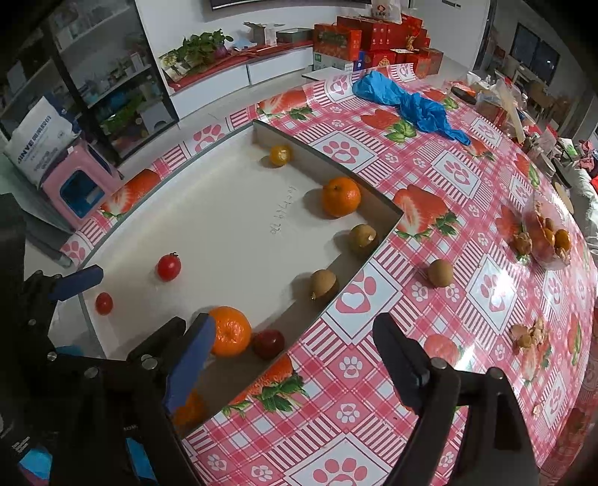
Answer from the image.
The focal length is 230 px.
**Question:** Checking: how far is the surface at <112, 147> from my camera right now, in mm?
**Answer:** Roughly 938 millimeters.

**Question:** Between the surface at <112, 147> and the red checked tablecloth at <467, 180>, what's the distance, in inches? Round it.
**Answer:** Roughly 62 inches.

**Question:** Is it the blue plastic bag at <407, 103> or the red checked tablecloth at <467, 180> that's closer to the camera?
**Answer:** The red checked tablecloth.

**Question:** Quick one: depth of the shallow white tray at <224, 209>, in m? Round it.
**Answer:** Roughly 0.23 meters.

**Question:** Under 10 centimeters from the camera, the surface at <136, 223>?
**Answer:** No.

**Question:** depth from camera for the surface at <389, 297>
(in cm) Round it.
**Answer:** Roughly 19 centimeters.

